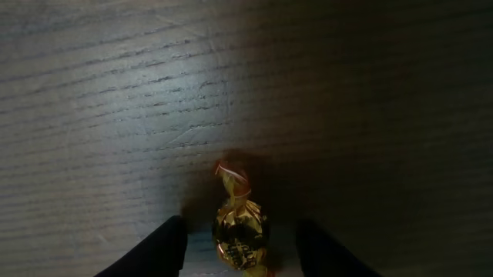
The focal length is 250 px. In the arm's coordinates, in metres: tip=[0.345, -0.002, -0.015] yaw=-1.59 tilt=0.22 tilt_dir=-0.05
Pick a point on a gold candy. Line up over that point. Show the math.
Gold candy: pixel (240, 230)
Where the gripper would land: (245, 218)
Offset right in the image ≈ -0.002 m
Offset up in the image ≈ 0.005 m, after correcting for the viewing angle (in raw pixels, the point is below the landing spot)
Image right, in the arm's axes = (cos(yaw), sin(yaw)) = (cos(-1.59), sin(-1.59)) = (-0.019, -1.000)
Image up, in the arm's axes = (-sin(yaw), cos(yaw)) = (1.000, -0.019)
Move = offset right × image right + offset up × image up = -0.002 × (-0.019, -1.000) + 0.005 × (1.000, -0.019) = (0.005, 0.002) m
New position = tip + move = (0.345, -0.002) + (0.005, 0.002) = (0.350, 0.000) m
Length of the move = √(0.005² + 0.002²) = 0.005 m
Lined up before the move (within 0.02 m)? 0.005 < 0.02, so yes
